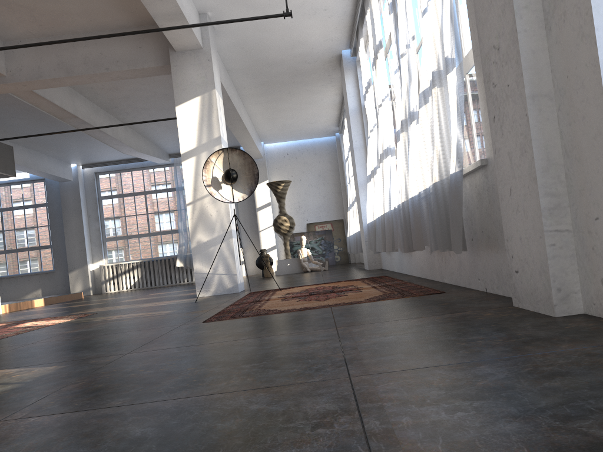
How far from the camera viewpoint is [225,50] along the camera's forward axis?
874 cm

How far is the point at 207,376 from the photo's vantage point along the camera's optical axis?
191 cm

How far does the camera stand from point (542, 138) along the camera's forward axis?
229 cm

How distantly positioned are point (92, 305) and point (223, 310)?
5.23m

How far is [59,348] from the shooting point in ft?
10.8

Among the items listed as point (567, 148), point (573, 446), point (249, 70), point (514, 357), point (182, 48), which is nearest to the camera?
point (573, 446)

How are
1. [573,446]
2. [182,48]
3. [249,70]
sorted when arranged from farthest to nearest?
[249,70] → [182,48] → [573,446]

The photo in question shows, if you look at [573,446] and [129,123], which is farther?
[129,123]

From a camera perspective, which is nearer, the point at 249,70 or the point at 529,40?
the point at 529,40

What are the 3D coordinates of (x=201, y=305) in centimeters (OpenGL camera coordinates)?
(-133, -74, -566)

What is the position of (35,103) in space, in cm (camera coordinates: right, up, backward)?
(-487, 225, -880)

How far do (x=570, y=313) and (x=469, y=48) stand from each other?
7.12 ft

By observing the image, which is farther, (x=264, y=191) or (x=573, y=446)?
(x=264, y=191)

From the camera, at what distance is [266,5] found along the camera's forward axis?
734 centimetres

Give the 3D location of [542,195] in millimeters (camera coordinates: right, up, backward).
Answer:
(955, 183, -2281)

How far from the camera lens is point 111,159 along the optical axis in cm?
1561

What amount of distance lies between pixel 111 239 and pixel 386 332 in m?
15.3

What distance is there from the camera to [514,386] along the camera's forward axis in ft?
4.38

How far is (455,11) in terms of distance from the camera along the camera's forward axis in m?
3.37

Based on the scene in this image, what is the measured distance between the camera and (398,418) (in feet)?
3.92

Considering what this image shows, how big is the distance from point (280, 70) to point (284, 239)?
4.45 meters

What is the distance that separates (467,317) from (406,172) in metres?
2.68

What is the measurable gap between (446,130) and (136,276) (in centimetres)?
1386
